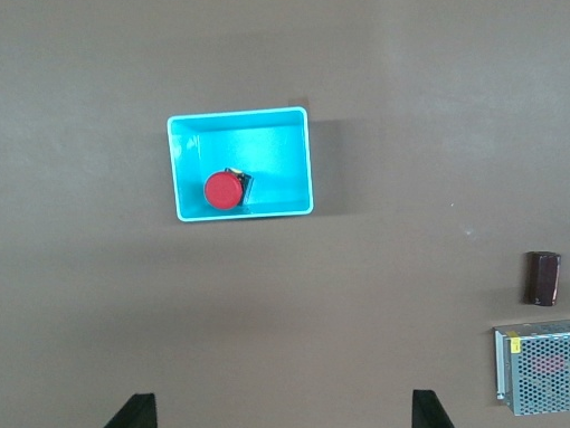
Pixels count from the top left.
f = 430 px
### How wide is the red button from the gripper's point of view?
39 mm

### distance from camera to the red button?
440 mm

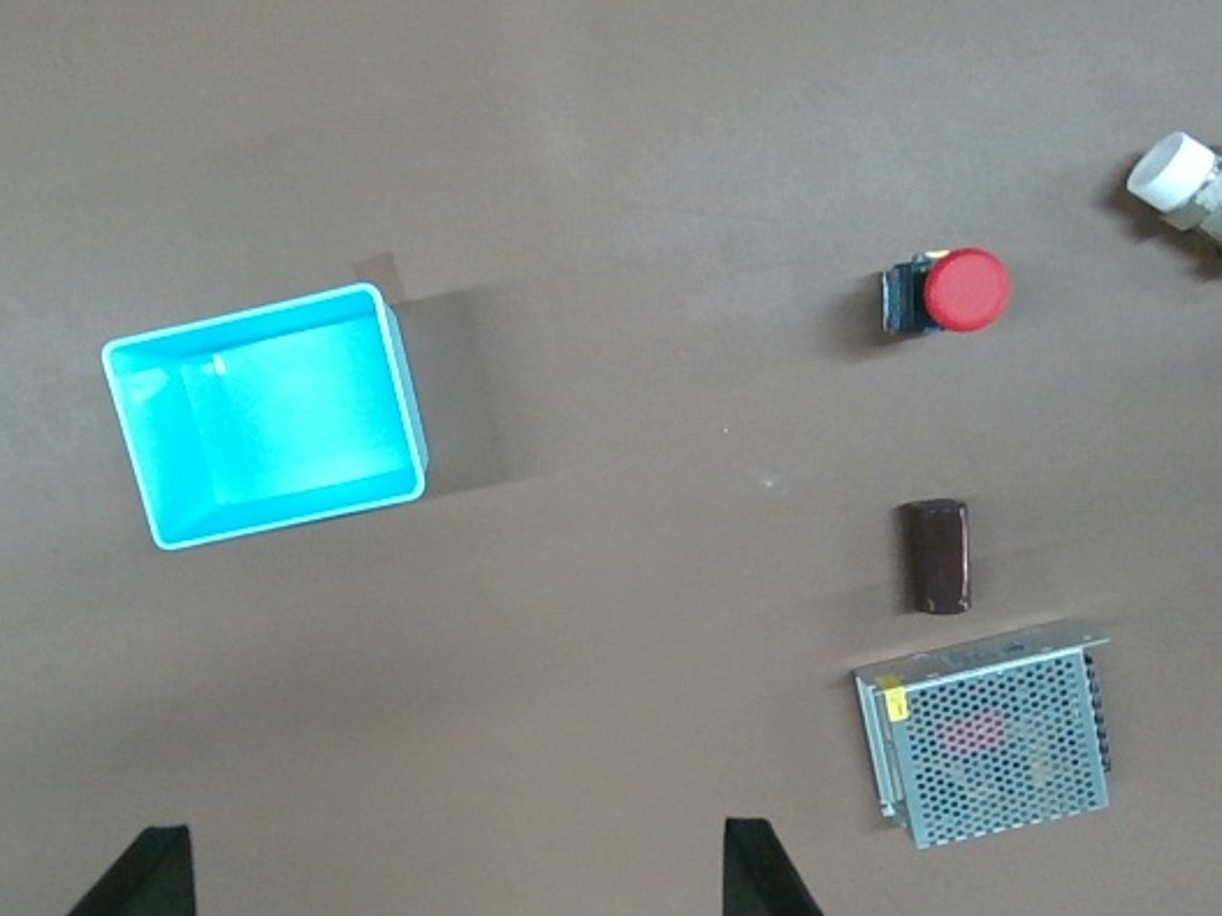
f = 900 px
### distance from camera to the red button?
415 mm

